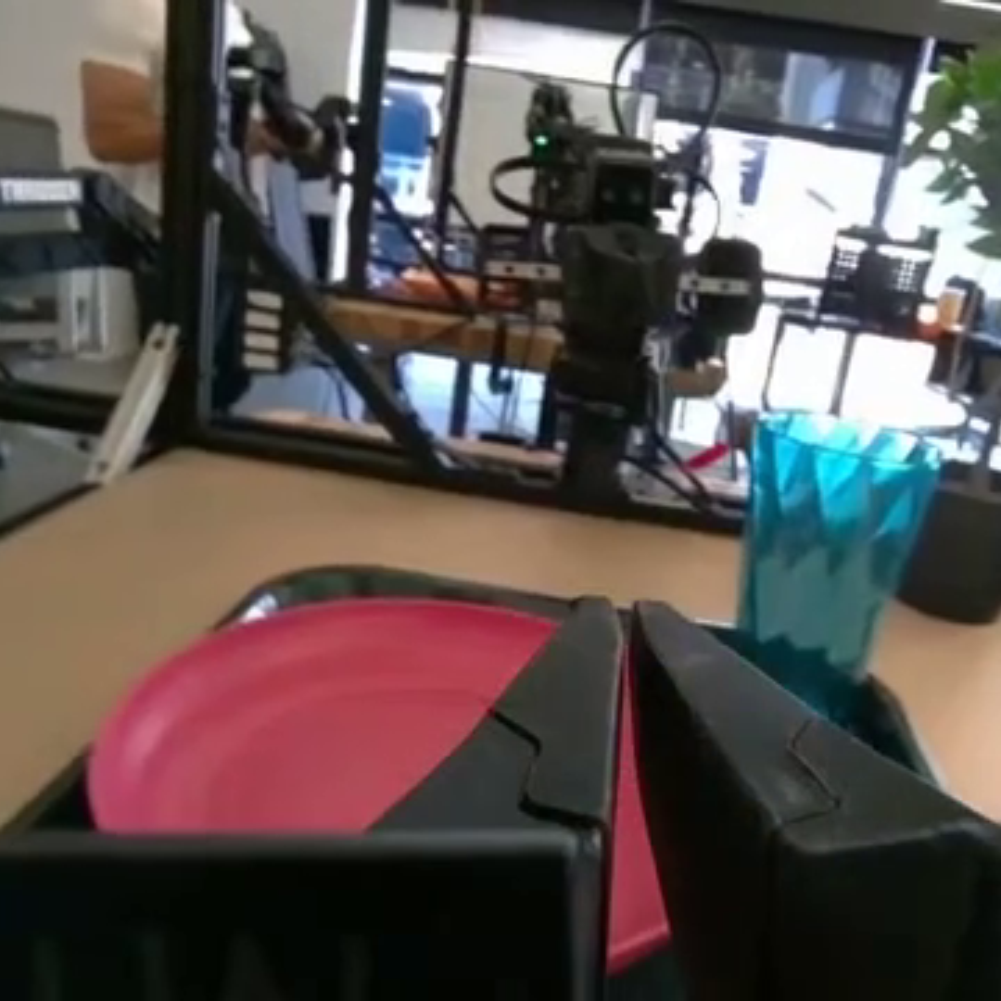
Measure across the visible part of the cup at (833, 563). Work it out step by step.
Real span ≈ 8.0 cm
Edges: (744, 545), (899, 577)
Span in the image = √((899 - 744)² + (577 - 545)²) = 158 px
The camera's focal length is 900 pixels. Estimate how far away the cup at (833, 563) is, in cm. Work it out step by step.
Distance = focal length · real span / span in the image = 900 · 8.0 / 158 = 45.6 cm
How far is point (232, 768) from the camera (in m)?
0.367
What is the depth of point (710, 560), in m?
0.744
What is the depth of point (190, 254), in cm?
76.8
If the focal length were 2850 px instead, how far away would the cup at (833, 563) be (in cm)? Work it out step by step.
Distance = focal length · real span / span in the image = 2850 · 8.0 / 158 = 144.3 cm
